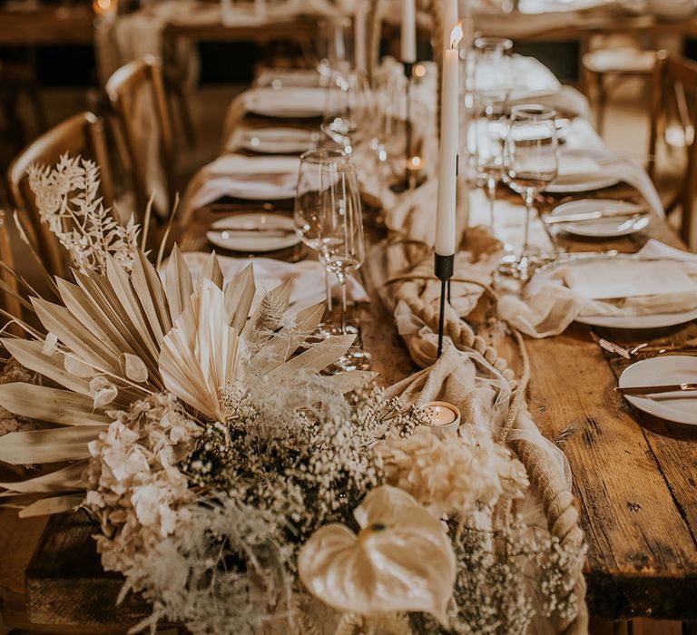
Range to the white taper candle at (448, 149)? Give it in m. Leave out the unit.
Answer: 1.24
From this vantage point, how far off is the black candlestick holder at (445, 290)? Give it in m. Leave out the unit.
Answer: 1.34
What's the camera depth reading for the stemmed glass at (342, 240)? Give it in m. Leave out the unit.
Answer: 1.38
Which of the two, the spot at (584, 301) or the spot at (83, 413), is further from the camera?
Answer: spot at (584, 301)
